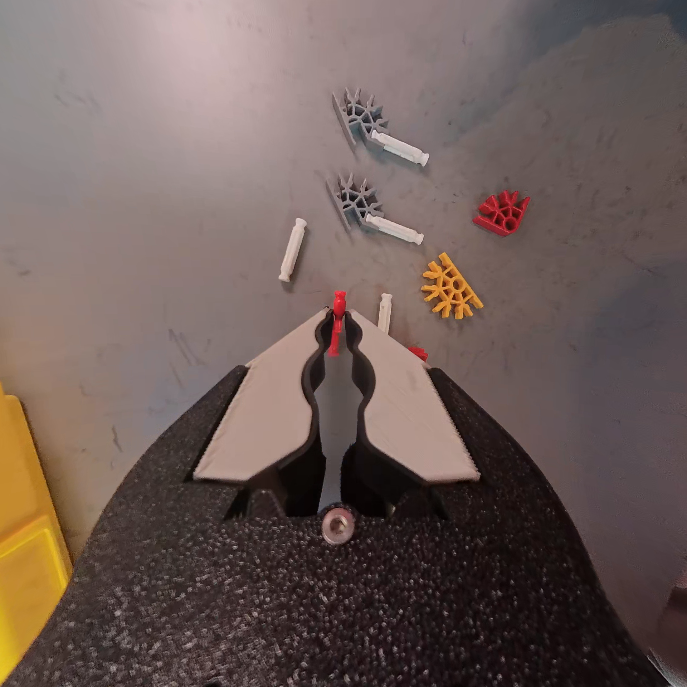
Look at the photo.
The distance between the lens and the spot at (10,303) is 0.143m.
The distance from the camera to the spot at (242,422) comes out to 0.077m.
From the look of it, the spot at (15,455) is 0.120m from the camera.
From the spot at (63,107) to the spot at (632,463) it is 0.373m.
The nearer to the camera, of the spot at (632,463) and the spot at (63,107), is the spot at (63,107).
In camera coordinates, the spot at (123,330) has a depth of 0.149m.
